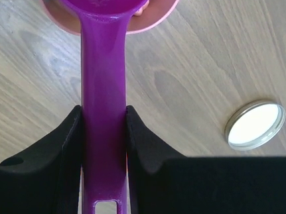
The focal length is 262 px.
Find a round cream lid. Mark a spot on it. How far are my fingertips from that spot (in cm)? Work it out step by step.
Where the fingertips would meet: pixel (104, 110), depth ≈ 14.9 cm
Round cream lid: pixel (256, 124), depth ≈ 35.8 cm
Forward = object depth - fingertip depth = 35.8 - 14.9 = 20.9 cm
Right of the fingertips ≈ 20.1 cm
Down from the fingertips ≈ 4.8 cm
Distance = √(forward² + right² + down²) = √(20.9² + 20.1² + 4.8²) = 29.4 cm
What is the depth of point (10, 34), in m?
0.218
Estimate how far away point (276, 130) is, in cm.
36.8
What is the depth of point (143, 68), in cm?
26.9
